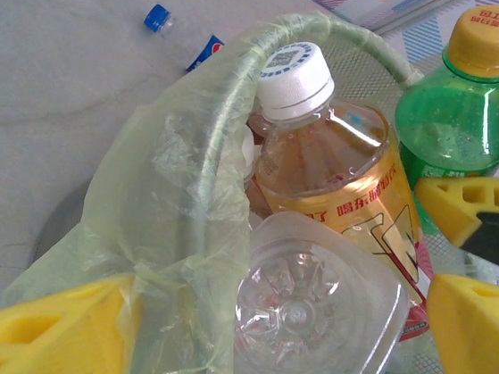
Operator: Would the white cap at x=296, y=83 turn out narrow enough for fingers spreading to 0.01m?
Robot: no
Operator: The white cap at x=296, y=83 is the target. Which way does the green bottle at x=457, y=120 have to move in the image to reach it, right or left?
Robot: left
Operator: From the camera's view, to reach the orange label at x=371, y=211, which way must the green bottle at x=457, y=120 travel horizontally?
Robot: left
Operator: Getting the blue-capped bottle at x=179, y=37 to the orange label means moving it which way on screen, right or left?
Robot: right
